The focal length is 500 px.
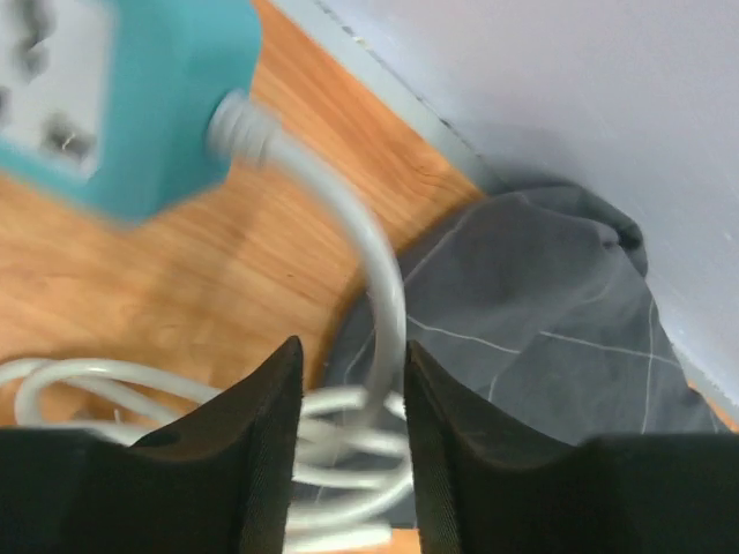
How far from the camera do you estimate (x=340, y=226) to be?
0.774ft

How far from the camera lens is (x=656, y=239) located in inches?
11.30

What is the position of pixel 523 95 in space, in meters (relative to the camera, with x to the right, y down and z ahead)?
(0.070, -0.083, 0.228)

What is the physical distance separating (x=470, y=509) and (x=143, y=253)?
0.557 feet

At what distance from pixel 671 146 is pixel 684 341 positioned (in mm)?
247

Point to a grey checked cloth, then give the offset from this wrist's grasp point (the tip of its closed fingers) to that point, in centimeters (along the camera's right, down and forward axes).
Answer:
(538, 312), offset (8.5, -0.3, 8.8)

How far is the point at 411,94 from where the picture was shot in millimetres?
254

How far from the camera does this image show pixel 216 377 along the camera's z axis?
0.211 metres

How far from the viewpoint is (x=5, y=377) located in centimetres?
16.9

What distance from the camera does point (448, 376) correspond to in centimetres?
11.1

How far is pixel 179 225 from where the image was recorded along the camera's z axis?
19.8cm

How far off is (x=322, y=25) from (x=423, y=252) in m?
0.114

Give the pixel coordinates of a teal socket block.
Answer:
[53,92]

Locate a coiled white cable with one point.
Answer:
[370,264]

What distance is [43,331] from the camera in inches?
6.94

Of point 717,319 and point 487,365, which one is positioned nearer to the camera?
point 487,365

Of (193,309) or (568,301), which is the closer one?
(193,309)

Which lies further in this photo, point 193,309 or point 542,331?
point 542,331

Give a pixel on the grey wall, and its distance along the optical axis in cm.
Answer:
(606,92), 20.5 cm

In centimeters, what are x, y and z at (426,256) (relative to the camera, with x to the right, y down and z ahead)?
(2.7, -1.0, 24.0)

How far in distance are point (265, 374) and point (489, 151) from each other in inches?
8.25
